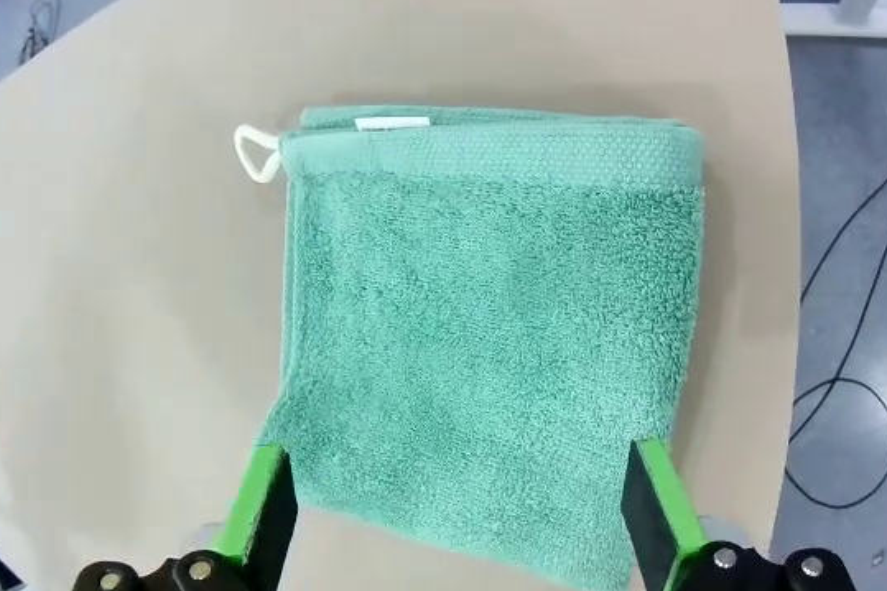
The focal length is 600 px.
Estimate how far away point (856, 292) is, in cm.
88.6
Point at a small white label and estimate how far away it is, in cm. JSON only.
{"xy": [364, 124], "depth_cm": 23.4}
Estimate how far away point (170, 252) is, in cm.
33.8
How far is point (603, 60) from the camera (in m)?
0.21
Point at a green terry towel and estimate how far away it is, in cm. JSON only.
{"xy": [492, 265], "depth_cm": 21.4}
